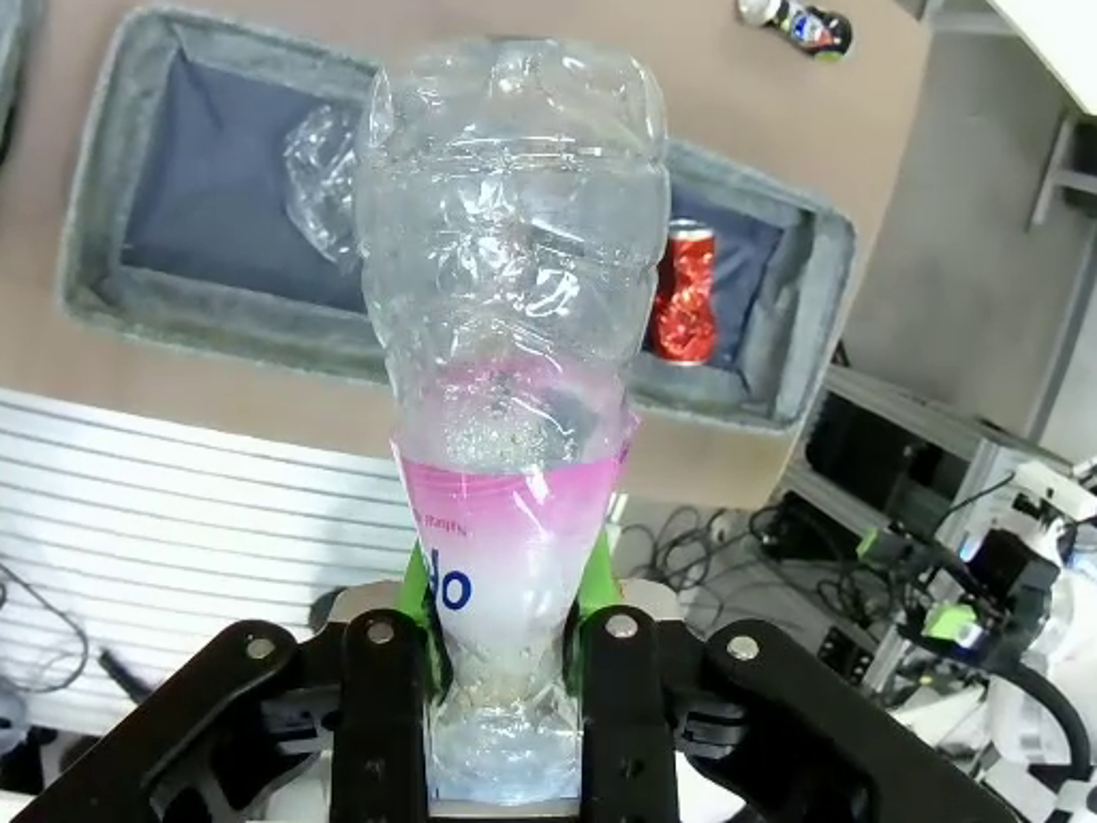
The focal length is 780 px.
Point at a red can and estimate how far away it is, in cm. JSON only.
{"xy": [683, 328], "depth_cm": 67.4}
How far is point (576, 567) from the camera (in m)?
0.112
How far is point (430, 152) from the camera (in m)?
0.108
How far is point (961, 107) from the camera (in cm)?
200.9
